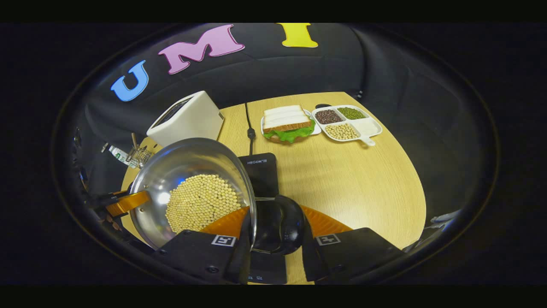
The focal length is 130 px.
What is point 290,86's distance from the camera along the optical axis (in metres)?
0.509

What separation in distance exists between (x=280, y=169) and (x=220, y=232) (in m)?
0.167

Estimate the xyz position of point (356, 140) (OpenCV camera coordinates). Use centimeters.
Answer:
(18.2, -6.0, 23.7)

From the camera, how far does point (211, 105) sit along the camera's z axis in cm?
27.7

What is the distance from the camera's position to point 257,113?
34.5 cm

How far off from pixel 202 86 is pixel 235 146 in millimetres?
500

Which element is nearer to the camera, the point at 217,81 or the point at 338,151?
the point at 338,151

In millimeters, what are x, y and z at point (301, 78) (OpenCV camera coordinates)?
(132, -464, 465)

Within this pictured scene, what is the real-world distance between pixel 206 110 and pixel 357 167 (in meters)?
0.364

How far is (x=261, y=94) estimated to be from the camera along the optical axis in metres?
0.545

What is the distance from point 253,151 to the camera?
265mm

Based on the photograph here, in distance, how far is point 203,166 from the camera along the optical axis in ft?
0.669

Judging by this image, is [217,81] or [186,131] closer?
[186,131]

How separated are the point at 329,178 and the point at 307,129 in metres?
0.119

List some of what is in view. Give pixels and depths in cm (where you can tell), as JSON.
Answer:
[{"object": "sandwich", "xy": [287, 123], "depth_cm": 23.9}, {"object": "black induction cooktop", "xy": [260, 170]}]

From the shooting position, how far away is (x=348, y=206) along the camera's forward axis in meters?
0.170

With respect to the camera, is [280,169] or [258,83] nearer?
[280,169]

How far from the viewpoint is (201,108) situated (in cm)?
23.8
